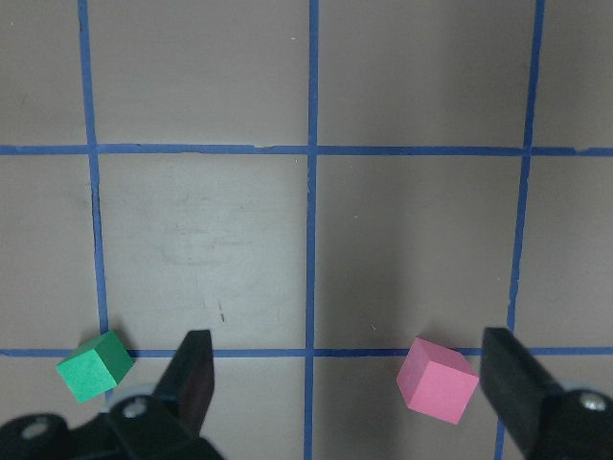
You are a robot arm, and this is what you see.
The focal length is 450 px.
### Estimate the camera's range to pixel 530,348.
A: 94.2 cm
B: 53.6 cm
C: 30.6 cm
B

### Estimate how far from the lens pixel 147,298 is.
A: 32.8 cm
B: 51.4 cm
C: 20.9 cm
B

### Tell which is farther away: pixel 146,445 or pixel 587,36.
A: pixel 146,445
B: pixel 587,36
B

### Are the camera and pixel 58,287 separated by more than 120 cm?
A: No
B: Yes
A

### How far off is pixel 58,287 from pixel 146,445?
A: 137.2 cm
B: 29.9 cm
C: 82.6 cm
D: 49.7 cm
D

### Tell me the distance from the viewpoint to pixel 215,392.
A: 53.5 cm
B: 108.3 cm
A

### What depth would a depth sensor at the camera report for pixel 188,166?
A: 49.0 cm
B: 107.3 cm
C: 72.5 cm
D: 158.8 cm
A

